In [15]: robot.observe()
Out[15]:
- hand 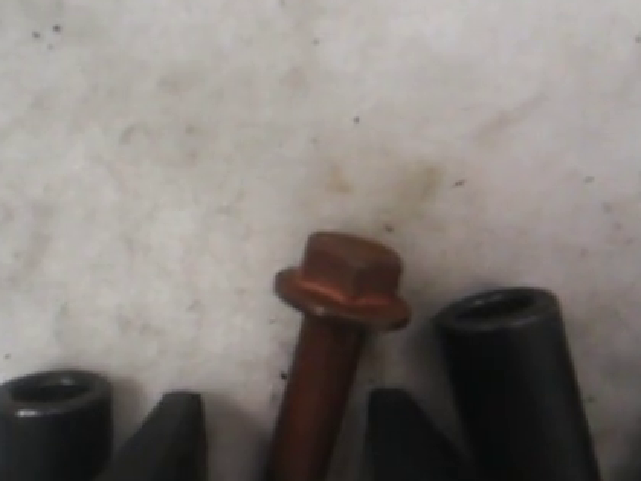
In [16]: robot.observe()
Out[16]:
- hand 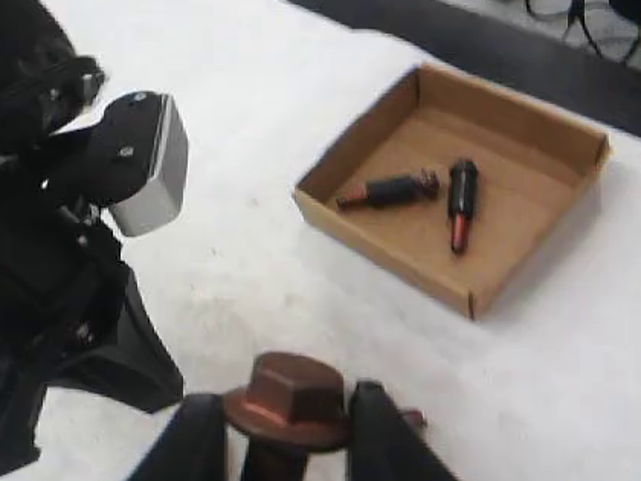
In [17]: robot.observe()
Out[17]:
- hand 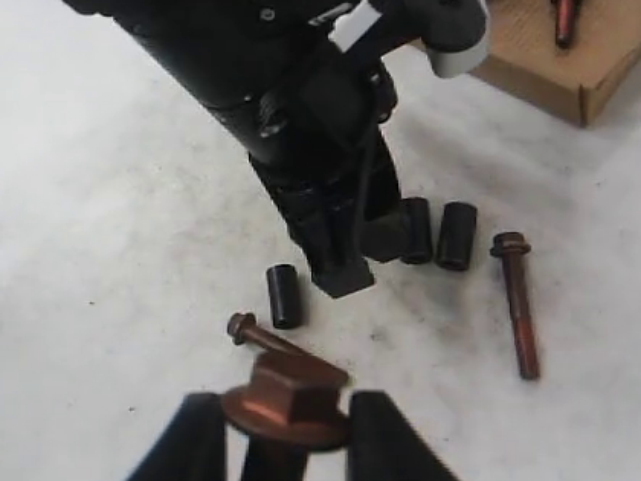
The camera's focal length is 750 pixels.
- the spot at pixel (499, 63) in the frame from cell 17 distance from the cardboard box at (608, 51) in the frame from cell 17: 6.7 centimeters
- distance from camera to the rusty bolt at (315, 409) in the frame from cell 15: 11.1 centimeters
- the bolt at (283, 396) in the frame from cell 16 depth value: 11.1 centimeters
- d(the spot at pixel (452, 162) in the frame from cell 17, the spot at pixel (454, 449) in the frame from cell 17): 16.1 centimeters
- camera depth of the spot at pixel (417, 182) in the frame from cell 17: 44.0 centimeters
